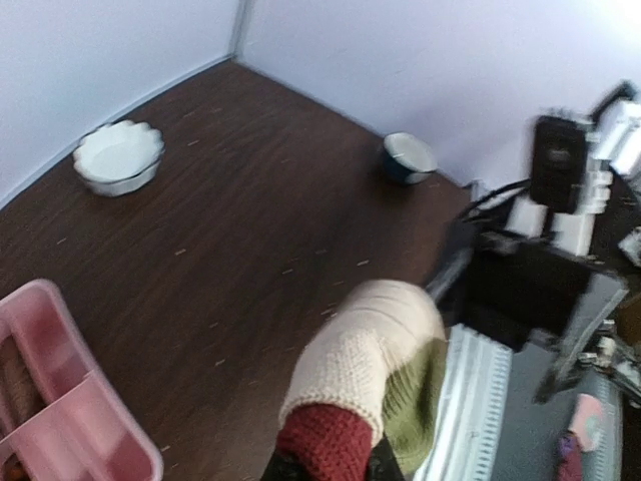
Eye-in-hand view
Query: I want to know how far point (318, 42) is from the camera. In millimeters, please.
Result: Its depth is about 722 millimeters.
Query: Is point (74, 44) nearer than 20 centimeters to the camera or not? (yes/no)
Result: no
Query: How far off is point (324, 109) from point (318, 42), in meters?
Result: I'd say 0.18 meters.
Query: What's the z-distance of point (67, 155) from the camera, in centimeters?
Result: It's about 44 centimeters away.
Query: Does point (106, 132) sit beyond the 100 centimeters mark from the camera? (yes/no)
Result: no
